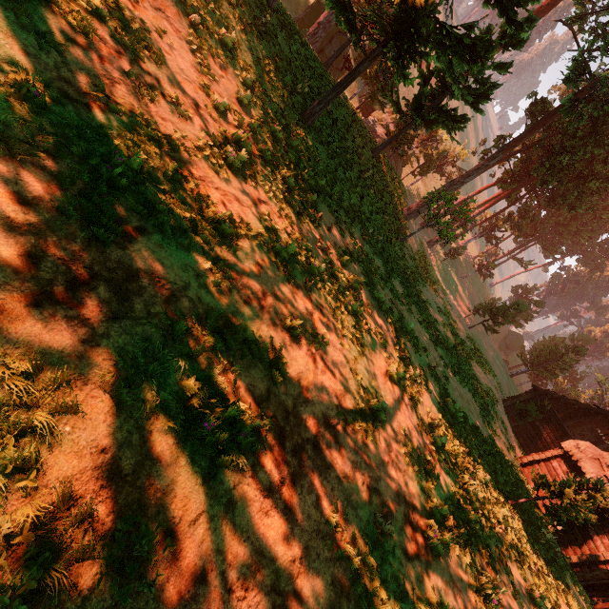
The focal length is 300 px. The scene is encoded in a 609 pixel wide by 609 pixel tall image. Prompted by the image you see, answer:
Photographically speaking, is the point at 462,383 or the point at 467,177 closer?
the point at 462,383

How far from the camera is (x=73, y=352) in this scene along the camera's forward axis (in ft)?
10.5

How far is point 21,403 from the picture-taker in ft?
8.71

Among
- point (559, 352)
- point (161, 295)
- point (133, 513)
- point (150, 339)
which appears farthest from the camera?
point (559, 352)

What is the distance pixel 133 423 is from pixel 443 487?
30.4ft

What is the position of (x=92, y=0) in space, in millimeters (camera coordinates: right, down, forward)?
(-4547, -6529, 6539)

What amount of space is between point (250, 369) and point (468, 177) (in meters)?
29.0

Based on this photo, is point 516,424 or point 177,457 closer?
point 177,457

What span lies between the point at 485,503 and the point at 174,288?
12.9 metres

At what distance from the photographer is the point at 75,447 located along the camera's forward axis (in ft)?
9.27

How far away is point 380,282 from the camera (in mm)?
14797

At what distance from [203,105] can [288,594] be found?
36.2 ft

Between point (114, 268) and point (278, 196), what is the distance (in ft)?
23.1

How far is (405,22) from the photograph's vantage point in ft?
32.5

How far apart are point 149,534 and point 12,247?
3.28 meters

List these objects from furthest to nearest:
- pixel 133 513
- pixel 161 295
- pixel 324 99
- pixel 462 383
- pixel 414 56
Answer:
1. pixel 462 383
2. pixel 324 99
3. pixel 414 56
4. pixel 161 295
5. pixel 133 513

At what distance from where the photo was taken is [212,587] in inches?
127

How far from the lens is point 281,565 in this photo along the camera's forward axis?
13.3 feet

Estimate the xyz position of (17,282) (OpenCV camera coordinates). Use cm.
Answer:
(-294, -23, 312)

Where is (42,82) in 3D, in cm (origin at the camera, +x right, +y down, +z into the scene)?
(-421, -357, 489)

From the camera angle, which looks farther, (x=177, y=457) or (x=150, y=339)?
(x=150, y=339)

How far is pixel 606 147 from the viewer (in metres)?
26.1

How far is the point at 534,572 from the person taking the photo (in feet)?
36.3
